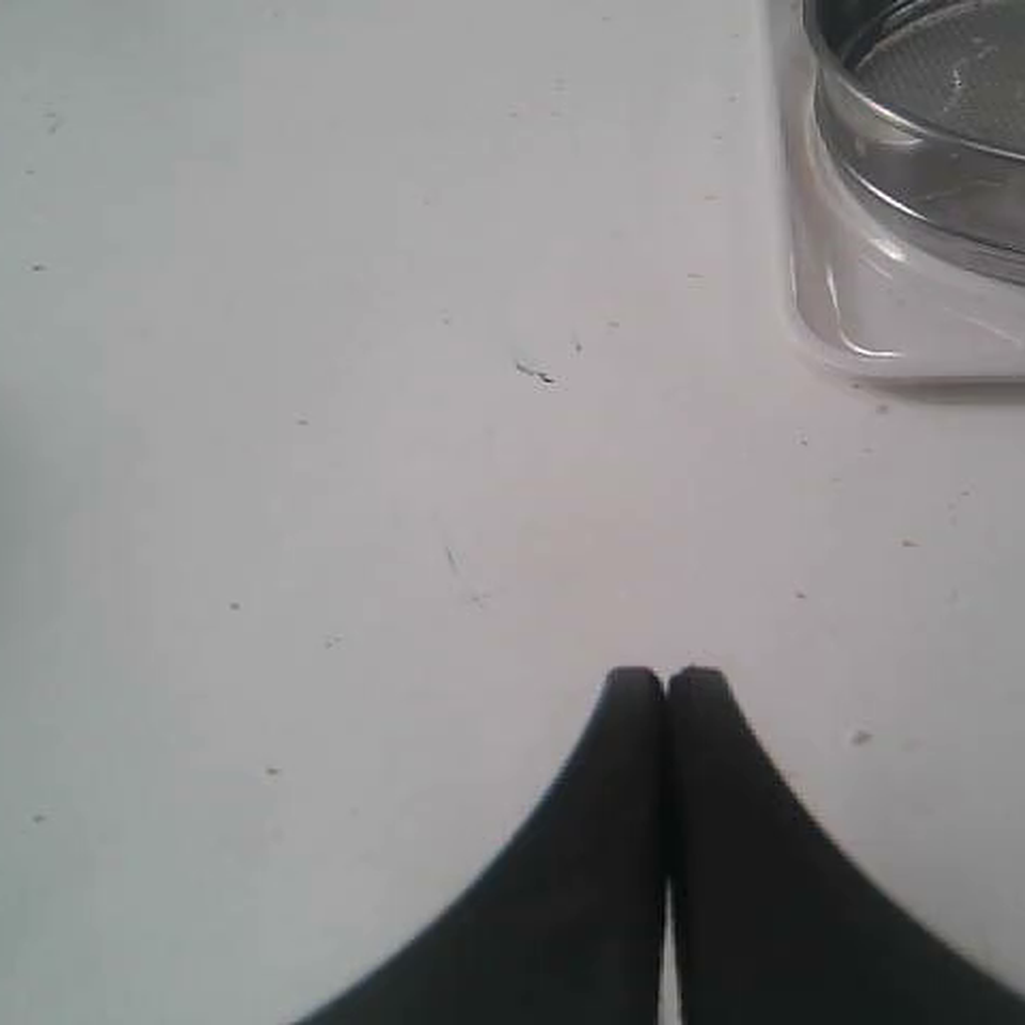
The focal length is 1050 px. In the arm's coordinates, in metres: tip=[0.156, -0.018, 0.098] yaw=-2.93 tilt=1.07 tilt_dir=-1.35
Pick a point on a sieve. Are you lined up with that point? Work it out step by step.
Sieve: pixel (1002, 182)
Spot straight below the gripper: (666, 998)
Offset right in the picture ≈ 0.095 m
Offset up in the picture ≈ 0.199 m
Picture right, in the arm's axes = (cos(yaw), sin(yaw)) = (cos(-2.93), sin(-2.93)) = (-0.978, -0.210)
Picture up, in the arm's axes = (-sin(yaw), cos(yaw)) = (0.210, -0.978)
Move = offset right × picture right + offset up × picture up = 0.095 × (-0.978, -0.210) + 0.199 × (0.210, -0.978) = (-0.051, -0.215) m
Target = tip + move = (0.156, -0.018) + (-0.051, -0.215) = (0.105, -0.233) m
Length of the move = √((-0.051)² + (-0.215)²) = 0.221 m
Lined up (within 0.02 m)? 0.221 ≥ 0.02, so no
